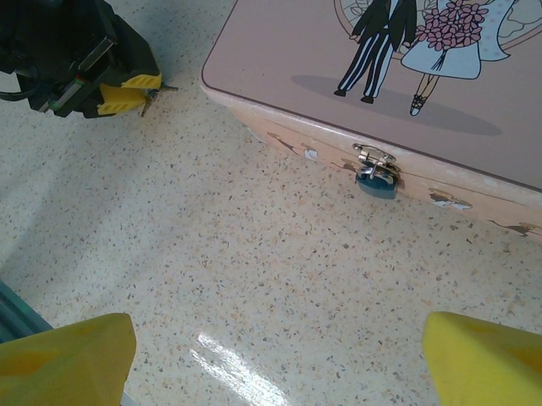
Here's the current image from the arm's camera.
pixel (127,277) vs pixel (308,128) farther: Pixel (127,277).
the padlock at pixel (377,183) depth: 198 mm.
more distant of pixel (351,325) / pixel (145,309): Pixel (145,309).
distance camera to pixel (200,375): 255 mm.
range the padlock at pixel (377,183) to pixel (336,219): 54 mm.
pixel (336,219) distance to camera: 244 mm.
